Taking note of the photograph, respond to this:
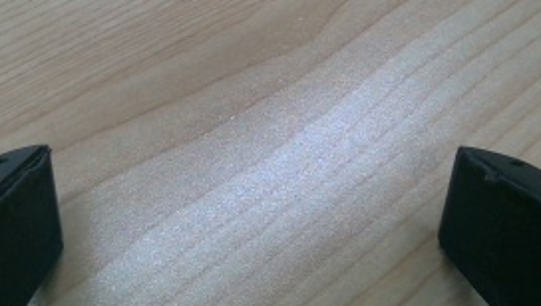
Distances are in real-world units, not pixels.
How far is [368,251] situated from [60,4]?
0.110 metres

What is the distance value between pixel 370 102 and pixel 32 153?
84 millimetres

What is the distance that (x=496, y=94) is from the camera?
0.125 m

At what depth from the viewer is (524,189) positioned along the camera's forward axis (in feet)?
0.246

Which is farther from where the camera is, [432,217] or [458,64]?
[458,64]

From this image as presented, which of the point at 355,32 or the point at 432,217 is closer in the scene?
the point at 432,217

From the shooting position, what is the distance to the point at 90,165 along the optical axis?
10.3 centimetres

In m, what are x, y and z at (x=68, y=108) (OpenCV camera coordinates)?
(-0.053, -0.012, 0.109)

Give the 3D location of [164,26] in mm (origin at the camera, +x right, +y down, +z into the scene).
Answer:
(-31, -37, 124)

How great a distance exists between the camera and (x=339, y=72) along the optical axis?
12.3cm

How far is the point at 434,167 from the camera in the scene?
113mm

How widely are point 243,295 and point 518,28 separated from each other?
0.368ft

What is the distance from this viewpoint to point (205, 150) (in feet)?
0.355

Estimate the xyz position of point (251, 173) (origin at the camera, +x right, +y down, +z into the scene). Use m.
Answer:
(-0.005, 0.005, 0.107)

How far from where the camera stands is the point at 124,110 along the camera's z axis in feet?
0.363

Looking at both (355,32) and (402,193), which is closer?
(402,193)

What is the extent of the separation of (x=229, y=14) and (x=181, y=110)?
35mm

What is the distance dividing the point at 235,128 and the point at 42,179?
0.050 metres

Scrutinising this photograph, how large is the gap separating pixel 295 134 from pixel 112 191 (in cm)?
4.8

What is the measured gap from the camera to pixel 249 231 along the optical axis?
0.329 ft

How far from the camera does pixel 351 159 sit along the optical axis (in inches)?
4.39
